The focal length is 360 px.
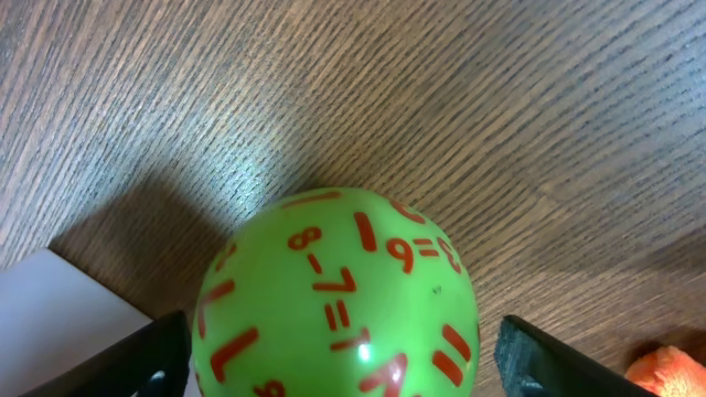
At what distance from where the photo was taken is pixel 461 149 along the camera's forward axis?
100 mm

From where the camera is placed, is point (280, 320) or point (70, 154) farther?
point (70, 154)

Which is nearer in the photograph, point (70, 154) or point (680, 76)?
point (680, 76)

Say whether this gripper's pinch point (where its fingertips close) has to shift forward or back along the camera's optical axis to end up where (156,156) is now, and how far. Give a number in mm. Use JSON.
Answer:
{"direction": "forward", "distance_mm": 17}

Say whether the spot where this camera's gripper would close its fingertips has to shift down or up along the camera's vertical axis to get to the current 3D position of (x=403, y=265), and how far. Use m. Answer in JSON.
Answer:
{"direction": "up", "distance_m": 0.022}

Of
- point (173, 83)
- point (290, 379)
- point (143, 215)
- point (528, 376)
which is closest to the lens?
point (290, 379)

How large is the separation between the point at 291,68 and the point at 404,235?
2.17 inches

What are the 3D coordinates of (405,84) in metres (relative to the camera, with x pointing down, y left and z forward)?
(-0.030, -0.015, 0.095)

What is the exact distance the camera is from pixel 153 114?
0.349 ft

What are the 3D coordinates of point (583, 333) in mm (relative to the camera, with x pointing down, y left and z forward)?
(47, -80, 121)

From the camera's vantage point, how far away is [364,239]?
69mm

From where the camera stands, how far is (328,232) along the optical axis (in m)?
0.070

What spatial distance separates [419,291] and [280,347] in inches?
1.06

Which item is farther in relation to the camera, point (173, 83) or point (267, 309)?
point (173, 83)

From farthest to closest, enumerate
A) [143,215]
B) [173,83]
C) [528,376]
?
1. [143,215]
2. [173,83]
3. [528,376]

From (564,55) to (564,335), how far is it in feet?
0.304

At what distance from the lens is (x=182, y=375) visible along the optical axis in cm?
8.9

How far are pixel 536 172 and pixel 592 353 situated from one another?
0.244 ft

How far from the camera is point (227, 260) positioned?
2.95 inches

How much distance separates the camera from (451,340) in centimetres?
6.9

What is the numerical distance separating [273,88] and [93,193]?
7.6 cm

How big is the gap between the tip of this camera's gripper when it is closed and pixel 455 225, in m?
0.045

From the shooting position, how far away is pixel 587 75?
0.089 metres

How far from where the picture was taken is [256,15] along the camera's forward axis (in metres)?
0.092

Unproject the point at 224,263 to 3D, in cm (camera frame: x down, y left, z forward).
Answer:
(1.4, 2.6, 7.5)

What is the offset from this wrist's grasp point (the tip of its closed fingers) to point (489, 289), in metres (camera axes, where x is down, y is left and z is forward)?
(-0.004, -0.047, 0.024)

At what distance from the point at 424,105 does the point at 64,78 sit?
10.6cm
